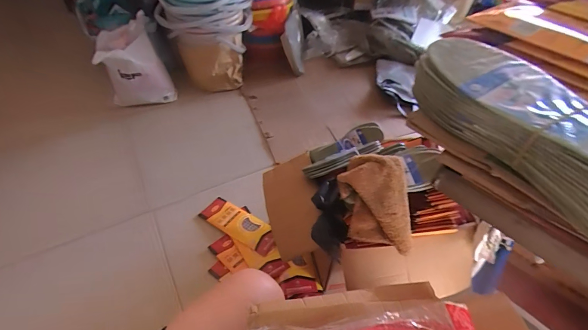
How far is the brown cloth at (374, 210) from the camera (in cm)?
66.9
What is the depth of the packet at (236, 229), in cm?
106.1
